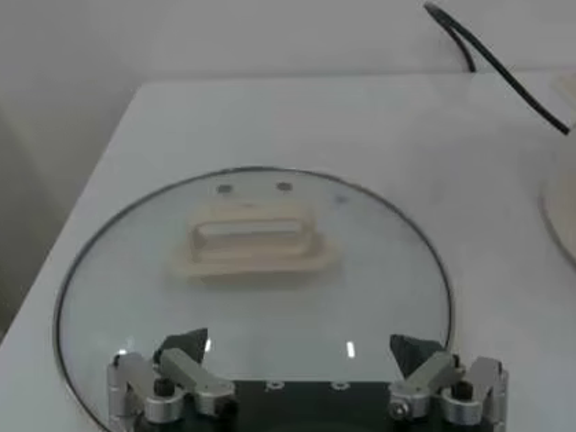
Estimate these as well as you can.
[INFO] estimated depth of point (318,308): 31 cm.
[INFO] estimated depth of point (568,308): 32 cm.
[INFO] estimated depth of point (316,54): 61 cm.
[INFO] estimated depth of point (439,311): 31 cm.
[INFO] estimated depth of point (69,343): 29 cm.
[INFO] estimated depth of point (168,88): 60 cm.
